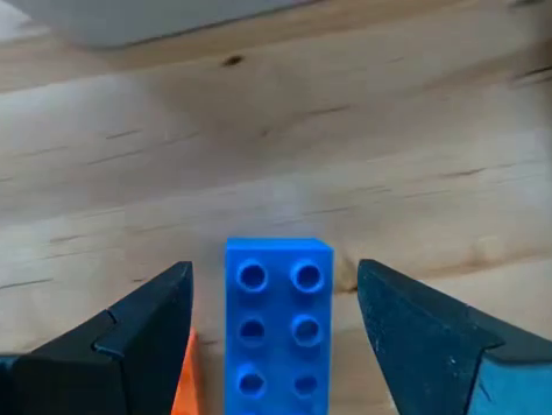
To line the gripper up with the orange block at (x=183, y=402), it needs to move 0.029 meters left.
